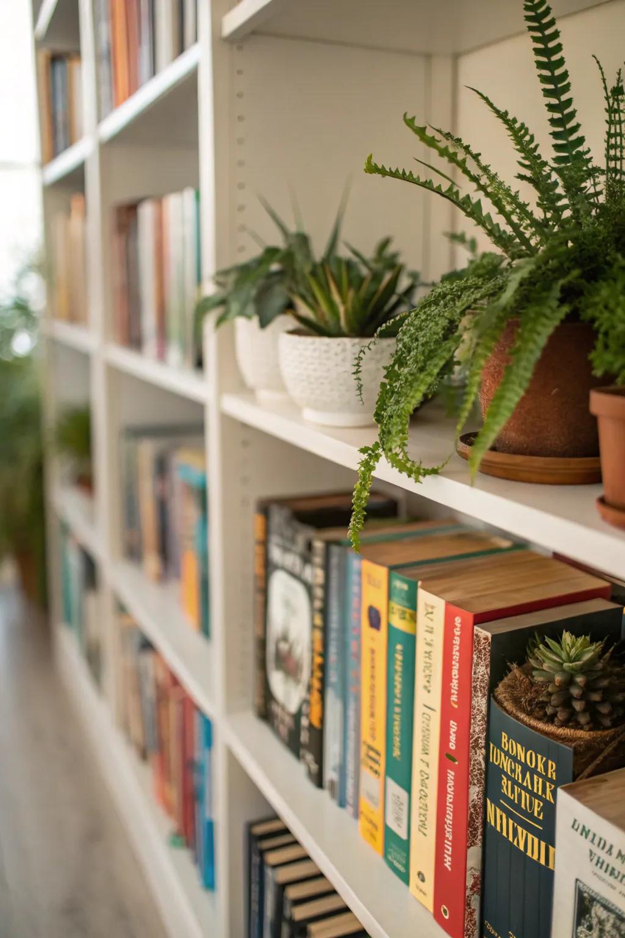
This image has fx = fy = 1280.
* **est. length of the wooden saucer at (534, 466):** 13 cm
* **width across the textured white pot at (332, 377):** 12 cm
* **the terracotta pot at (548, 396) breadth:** 12 cm
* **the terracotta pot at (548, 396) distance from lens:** 117 cm
